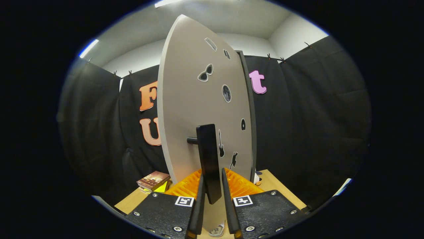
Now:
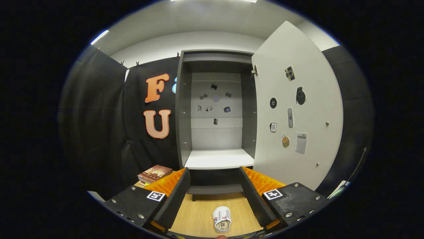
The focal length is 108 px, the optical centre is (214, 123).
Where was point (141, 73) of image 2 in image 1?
[134, 82]
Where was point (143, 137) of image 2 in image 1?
[142, 145]
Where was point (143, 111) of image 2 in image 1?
[139, 119]
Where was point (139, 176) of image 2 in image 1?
[138, 182]
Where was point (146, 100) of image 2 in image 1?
[141, 109]
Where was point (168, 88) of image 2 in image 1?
hidden
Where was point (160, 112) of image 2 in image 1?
[155, 120]
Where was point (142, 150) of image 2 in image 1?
[142, 158]
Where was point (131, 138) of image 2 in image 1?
[130, 146]
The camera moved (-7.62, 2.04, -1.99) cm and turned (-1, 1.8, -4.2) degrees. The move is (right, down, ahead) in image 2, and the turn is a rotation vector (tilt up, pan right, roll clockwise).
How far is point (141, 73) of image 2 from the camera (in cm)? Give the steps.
Match in image 1: (134, 82)
Lens distortion: too large to triangulate
Estimated depth ≈ 86.0 cm
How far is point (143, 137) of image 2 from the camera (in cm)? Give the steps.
Match in image 1: (142, 145)
Lens distortion: too large to triangulate
Estimated depth ≈ 88.5 cm
